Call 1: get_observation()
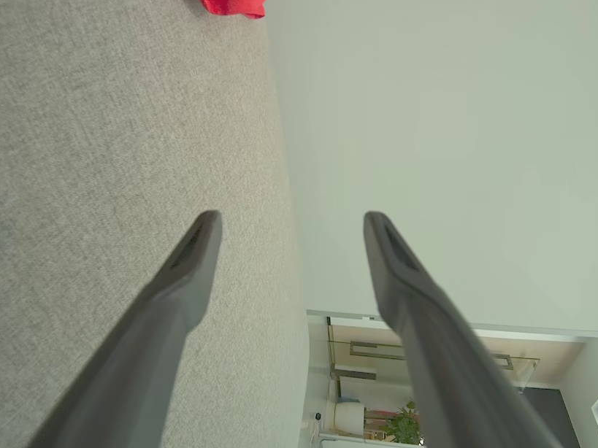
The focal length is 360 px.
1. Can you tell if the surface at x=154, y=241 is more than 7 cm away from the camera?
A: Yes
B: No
A
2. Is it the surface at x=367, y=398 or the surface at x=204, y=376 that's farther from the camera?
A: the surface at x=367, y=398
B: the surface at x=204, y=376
A
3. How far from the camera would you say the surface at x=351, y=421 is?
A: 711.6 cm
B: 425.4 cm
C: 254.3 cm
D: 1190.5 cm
B
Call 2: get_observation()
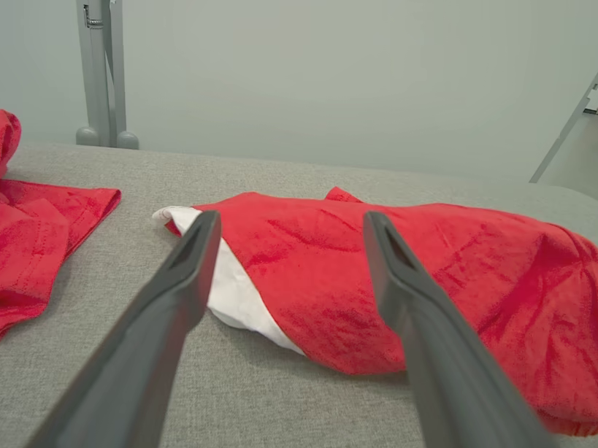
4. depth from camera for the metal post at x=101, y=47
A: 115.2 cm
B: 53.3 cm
B
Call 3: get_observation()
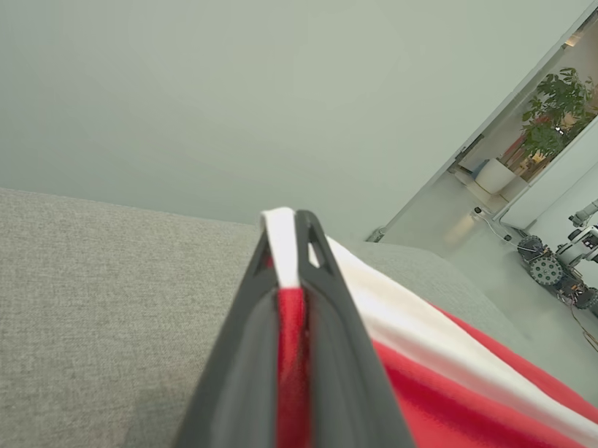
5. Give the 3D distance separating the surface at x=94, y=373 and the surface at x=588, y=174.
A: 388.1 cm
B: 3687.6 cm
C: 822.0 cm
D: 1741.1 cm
A
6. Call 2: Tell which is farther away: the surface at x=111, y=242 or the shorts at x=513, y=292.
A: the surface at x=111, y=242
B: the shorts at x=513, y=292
A
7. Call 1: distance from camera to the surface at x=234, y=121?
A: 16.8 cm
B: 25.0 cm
B
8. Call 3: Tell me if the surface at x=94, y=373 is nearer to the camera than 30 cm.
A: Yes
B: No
A
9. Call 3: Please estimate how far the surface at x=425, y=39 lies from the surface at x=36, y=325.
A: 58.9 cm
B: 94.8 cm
A
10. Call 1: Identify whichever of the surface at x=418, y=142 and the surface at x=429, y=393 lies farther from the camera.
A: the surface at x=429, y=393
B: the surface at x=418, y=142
B
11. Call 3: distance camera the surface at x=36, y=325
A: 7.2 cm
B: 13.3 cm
B
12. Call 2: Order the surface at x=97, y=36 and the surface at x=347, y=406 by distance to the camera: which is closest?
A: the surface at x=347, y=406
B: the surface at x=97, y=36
A
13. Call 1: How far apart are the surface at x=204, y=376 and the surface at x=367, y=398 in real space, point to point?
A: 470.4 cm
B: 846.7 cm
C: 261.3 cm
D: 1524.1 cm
A
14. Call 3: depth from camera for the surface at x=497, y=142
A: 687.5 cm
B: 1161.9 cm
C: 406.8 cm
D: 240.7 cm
C
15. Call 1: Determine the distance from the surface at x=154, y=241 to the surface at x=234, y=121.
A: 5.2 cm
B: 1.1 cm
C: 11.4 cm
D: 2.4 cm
C
